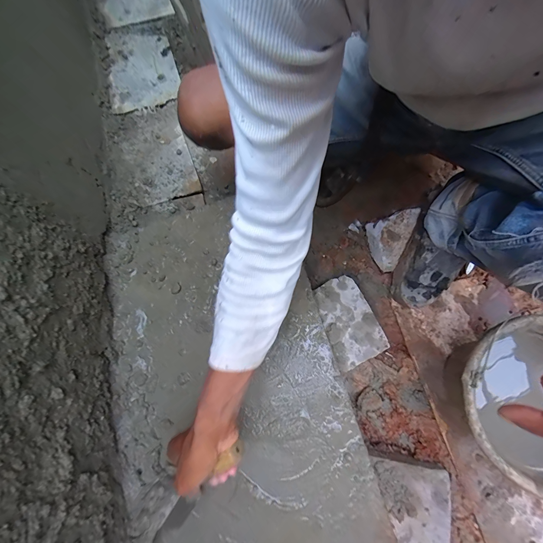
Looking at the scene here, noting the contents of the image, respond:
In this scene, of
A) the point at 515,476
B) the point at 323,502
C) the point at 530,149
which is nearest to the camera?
the point at 530,149

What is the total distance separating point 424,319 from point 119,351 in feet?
2.278

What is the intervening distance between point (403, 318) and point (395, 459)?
285 mm

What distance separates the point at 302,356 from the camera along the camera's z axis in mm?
530

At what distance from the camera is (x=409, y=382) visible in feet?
1.917

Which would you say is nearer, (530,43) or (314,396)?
(530,43)

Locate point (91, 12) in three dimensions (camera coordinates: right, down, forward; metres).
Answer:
(-0.746, -1.070, 1.085)

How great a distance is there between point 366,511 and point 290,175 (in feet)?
1.890

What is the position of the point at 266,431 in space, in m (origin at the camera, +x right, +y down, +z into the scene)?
(-0.009, 0.312, 0.510)

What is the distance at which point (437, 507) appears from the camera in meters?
0.471

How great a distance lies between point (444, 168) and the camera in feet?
2.351

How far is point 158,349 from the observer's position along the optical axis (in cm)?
58.5

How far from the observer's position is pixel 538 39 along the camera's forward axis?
8.18 inches

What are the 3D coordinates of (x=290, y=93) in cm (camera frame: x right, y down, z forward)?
(1.4, -13.1, 19.3)

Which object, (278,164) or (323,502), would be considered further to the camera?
(323,502)

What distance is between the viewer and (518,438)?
46.0 centimetres

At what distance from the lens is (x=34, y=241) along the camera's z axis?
17.61 inches

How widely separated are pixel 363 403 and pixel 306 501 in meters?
0.207

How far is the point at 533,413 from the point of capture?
157 mm

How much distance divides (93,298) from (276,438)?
46.4cm

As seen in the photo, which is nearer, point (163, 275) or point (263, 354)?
point (263, 354)

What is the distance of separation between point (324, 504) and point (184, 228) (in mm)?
642

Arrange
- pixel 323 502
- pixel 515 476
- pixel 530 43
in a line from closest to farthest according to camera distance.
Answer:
pixel 530 43 < pixel 515 476 < pixel 323 502
